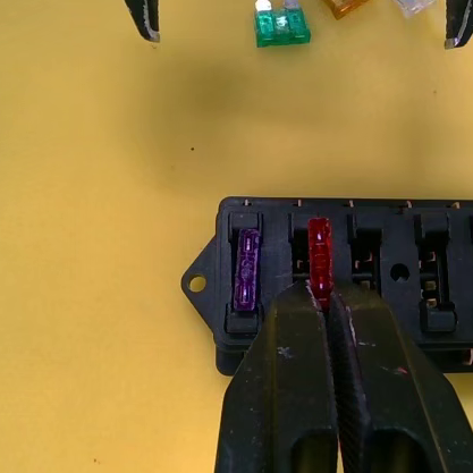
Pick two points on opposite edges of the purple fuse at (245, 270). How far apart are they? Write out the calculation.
Real size ≈ 2.0 cm
Endpoints: (243, 310), (248, 229)
Size in the image = sqrt((248 - 243)^2 + (310 - 229)^2) = 81 px
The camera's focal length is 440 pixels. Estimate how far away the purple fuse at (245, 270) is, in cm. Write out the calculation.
Depth = focal length * real size / size in the image = 440 * 2.0 / 81 = 10.9 cm
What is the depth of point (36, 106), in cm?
13.5
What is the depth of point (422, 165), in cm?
13.9
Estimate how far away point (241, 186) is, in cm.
13.2
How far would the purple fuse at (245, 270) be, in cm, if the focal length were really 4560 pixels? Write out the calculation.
Depth = focal length * real size / size in the image = 4560 * 2.0 / 81 = 112.6 cm
